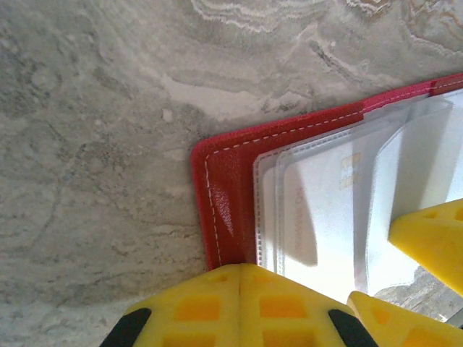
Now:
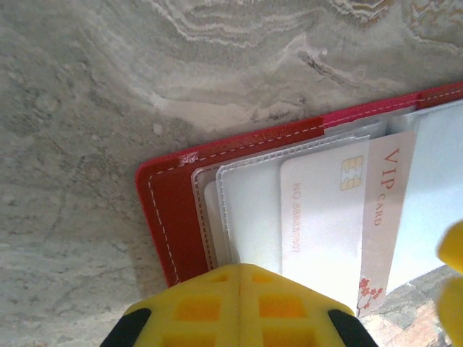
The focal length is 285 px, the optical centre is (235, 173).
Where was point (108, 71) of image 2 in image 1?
[117, 46]
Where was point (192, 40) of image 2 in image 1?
[208, 19]
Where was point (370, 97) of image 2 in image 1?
[371, 92]
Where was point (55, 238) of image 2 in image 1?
[46, 241]
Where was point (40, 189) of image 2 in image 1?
[31, 182]
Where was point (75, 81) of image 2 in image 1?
[80, 55]
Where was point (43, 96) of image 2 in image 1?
[41, 71]
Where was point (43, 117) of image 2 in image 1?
[40, 96]
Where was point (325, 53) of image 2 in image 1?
[333, 44]
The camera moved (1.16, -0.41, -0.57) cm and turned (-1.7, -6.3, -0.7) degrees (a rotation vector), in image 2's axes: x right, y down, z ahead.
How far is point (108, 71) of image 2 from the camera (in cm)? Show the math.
In image 1: (117, 46)
Lens distortion: small
With the camera's turn undone = (117, 46) rotated by (1.7, 6.3, 0.7) degrees = (152, 40)
Disparity in x = 152 - 108 = 44 px
Pixels from centre = 152 - 235 = -83 px
Depth = (focal length * move right - pixels from centre * move ahead) / disparity = (285 * 1.16 - (-83) * (-0.57)) / 44 = (330.6 - 47.31) / 44 = 283.29 / 44 = 6.4 cm
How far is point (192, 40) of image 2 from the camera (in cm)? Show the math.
In image 1: (208, 19)
Lens distortion: small
With the camera's turn undone = (208, 19) rotated by (1.7, 6.3, 0.7) degrees = (241, 8)
Disparity in x = 241 - 192 = 49 px
Pixels from centre = 241 - 235 = 6 px
Depth = (focal length * move right - pixels from centre * move ahead) / disparity = (285 * 1.16 - 6 * (-0.57)) / 49 = (330.6 - (-3.42)) / 49 = 334.02 / 49 = 6.8 cm
